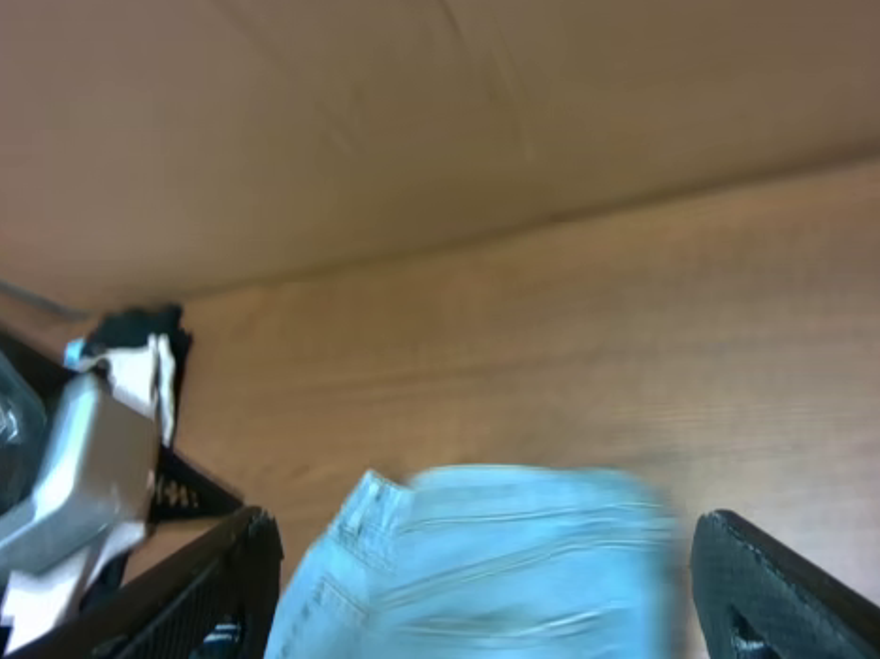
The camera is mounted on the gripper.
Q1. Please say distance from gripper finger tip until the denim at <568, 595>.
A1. Approx. 31.9 cm

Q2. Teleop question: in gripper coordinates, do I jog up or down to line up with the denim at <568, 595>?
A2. Down

